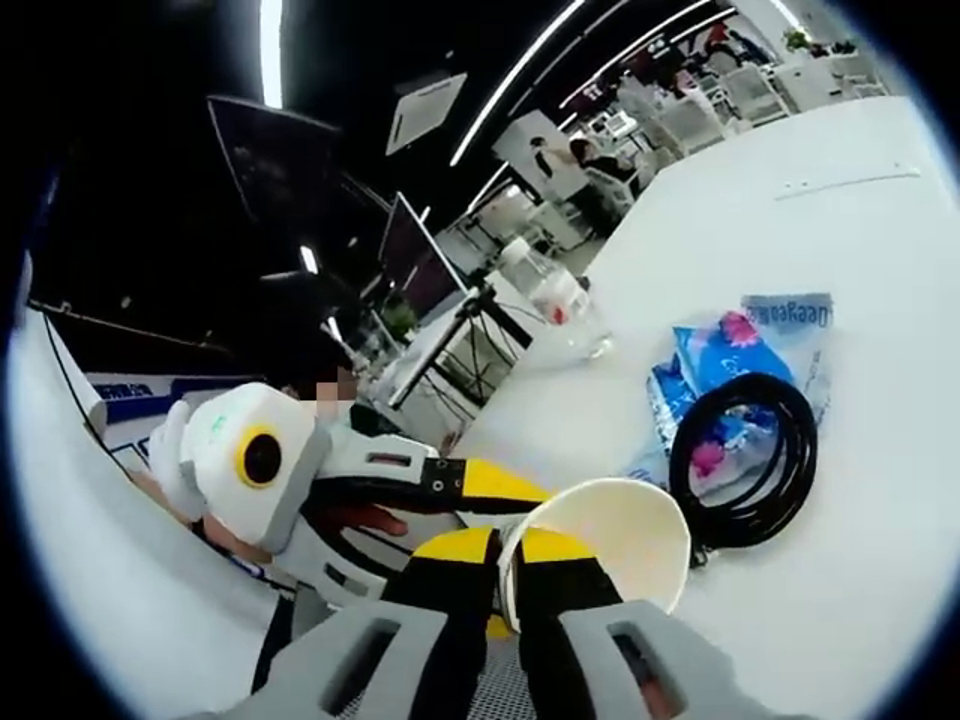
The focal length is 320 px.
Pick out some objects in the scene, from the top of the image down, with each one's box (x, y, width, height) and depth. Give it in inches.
1. white office chair: [585, 168, 49, 51], 96.2 in
2. black computer monitor: [380, 194, 88, 127], 24.9 in
3. clear plastic bottle: [501, 237, 111, 121], 14.0 in

